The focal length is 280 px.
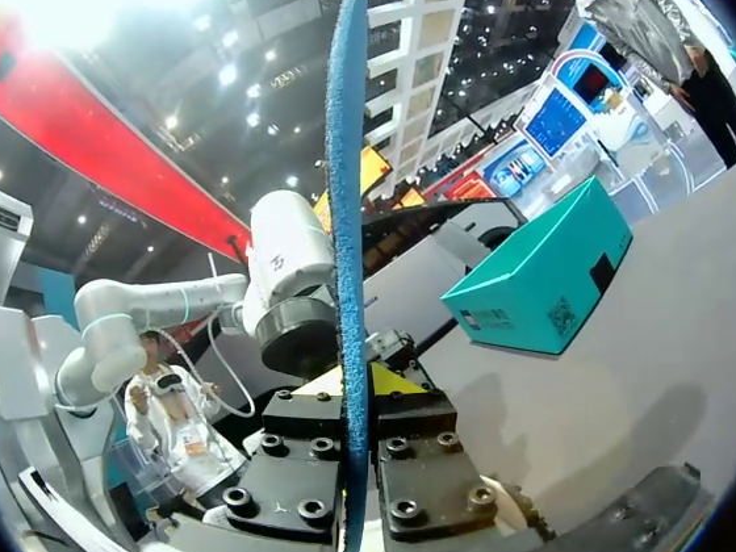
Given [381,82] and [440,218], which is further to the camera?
[381,82]

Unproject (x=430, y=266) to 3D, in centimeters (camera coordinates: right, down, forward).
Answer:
(61.3, -9.6, 269.6)

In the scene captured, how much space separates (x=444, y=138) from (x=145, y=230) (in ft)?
27.270

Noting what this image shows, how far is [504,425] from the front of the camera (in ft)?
0.915

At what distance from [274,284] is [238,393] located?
2.670 meters

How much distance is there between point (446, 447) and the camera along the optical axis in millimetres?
67

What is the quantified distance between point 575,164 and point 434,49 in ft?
14.101

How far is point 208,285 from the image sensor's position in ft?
2.026

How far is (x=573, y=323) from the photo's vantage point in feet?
1.035

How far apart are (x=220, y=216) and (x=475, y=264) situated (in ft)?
20.634

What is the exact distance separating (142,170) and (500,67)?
378.56 inches

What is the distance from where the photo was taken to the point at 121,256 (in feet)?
14.953

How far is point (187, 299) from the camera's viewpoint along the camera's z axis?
545 mm

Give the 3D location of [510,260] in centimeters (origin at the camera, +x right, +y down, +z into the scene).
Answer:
(39.5, -3.9, 70.2)

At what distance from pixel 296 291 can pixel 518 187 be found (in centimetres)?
792.6

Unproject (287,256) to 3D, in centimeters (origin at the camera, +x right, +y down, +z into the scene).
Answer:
(-8.5, -2.0, 28.4)

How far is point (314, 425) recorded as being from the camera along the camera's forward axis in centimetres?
7.4

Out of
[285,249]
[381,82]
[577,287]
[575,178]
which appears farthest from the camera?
[381,82]

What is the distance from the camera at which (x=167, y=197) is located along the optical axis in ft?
14.756

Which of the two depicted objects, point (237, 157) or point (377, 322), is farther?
point (237, 157)

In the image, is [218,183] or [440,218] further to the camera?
[218,183]

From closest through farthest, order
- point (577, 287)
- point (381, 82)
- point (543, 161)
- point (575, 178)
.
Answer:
point (577, 287), point (575, 178), point (381, 82), point (543, 161)

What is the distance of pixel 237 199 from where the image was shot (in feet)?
19.709
